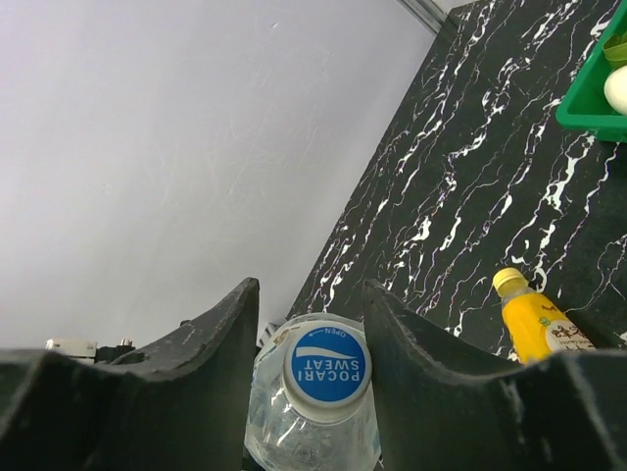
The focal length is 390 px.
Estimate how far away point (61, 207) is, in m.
0.64
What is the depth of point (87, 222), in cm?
66.4
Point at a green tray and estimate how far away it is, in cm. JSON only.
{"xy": [584, 110], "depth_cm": 38.9}
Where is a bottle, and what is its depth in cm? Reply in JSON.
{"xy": [541, 331], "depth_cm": 33.3}
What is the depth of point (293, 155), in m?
0.76
